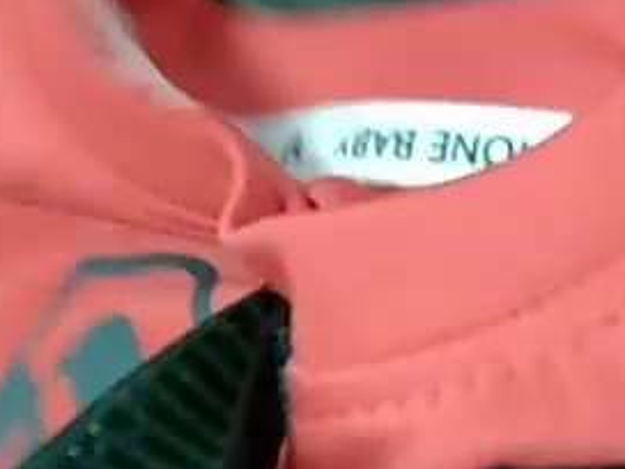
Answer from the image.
Checking: how far is the spot at pixel (233, 90) from my camera right now?
Roughly 190 millimetres from the viewpoint.
What's the as-the-crow-flies distance from the spot at pixel (122, 428) to the spot at pixel (178, 408)?
Best guess: 6 millimetres.
For this image, determine the depth of the spot at pixel (205, 431).
Roughly 103 millimetres.
Can you tell if the spot at pixel (269, 100) is more than 100 millimetres away from the camera?
yes
How far apart, point to point, are the spot at pixel (205, 431) and the spot at pixel (145, 433)?
They're about 6 millimetres apart.
Calculate the distance from the spot at pixel (274, 313) to the spot at pixel (233, 90).
Just about 77 millimetres.
